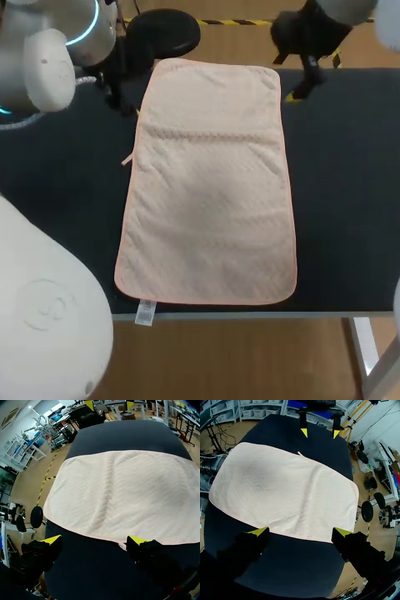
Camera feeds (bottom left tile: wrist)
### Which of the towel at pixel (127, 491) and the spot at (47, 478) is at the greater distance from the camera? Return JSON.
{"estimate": "spot at (47, 478)"}

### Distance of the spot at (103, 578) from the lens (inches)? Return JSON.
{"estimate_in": 8}

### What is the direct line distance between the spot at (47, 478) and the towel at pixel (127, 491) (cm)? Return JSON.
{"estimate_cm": 191}

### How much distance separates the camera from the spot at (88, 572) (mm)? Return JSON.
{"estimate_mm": 214}

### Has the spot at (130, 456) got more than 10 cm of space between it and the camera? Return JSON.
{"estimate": true}

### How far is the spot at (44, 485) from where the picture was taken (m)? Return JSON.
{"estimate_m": 1.62}

